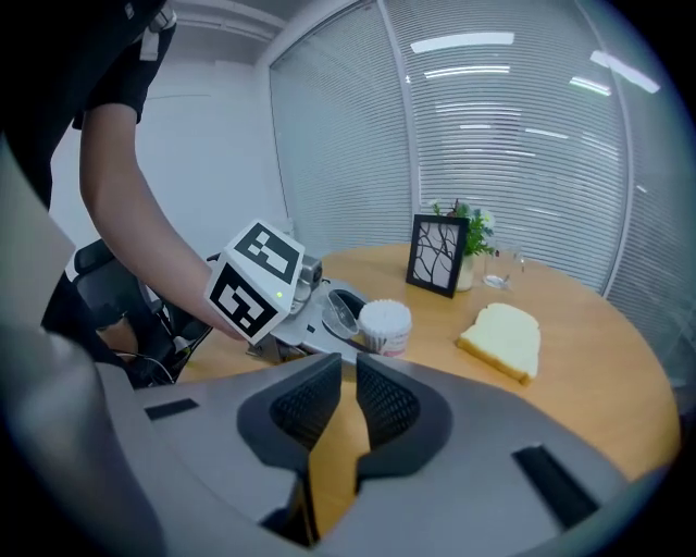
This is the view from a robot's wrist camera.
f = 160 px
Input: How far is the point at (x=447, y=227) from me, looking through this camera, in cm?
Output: 28.3 cm
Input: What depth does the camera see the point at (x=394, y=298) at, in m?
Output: 0.324 m
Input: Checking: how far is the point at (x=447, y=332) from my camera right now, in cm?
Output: 22.5 cm
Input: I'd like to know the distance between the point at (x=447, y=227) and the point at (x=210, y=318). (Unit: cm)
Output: 39.6 cm
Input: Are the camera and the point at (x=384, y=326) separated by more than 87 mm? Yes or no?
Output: Yes
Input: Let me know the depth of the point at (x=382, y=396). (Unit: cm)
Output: 7.8 cm
